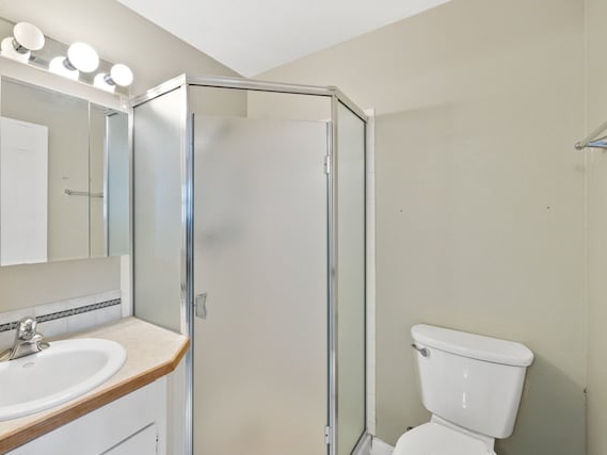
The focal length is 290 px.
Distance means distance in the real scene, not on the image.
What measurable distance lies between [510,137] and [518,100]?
17cm

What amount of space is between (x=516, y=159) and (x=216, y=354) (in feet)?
5.35

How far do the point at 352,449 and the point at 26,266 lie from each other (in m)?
1.81

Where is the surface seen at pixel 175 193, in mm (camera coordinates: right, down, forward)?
(-569, -151, 1271)

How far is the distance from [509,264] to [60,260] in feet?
6.64

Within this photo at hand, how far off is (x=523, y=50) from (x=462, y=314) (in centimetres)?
126

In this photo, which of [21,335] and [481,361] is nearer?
[21,335]

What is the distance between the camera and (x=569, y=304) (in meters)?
1.31

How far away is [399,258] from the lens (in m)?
1.68

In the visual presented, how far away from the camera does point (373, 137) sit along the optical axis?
1.73 meters

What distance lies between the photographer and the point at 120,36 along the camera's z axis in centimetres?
145

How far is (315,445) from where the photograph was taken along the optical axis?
1.43 m

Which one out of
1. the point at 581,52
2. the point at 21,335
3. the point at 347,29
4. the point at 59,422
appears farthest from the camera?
the point at 347,29

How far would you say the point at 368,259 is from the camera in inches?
69.6

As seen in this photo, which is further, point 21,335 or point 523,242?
point 523,242

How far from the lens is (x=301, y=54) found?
1989 millimetres

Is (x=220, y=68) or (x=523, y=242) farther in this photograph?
(x=220, y=68)

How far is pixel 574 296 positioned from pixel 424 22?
1.51 metres

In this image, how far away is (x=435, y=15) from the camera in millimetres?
1562

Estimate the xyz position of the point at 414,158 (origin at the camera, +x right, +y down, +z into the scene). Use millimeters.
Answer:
(605, -380, 1634)

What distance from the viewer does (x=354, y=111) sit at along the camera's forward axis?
1.60m

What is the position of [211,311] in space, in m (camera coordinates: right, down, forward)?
(-0.41, 0.37, 1.28)

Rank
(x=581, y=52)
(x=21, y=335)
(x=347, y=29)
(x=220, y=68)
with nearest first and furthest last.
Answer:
(x=21, y=335) < (x=581, y=52) < (x=347, y=29) < (x=220, y=68)
